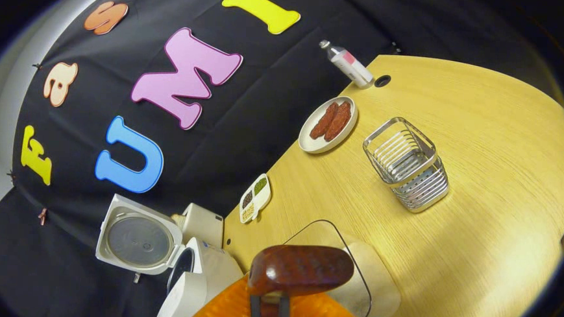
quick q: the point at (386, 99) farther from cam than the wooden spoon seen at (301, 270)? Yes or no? yes
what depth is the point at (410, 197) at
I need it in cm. 22.8cm
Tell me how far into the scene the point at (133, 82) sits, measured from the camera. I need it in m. 0.611m
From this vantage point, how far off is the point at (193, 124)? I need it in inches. 28.6in
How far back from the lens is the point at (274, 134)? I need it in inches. 31.4in
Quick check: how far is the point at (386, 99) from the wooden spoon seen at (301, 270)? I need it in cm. 50.3cm
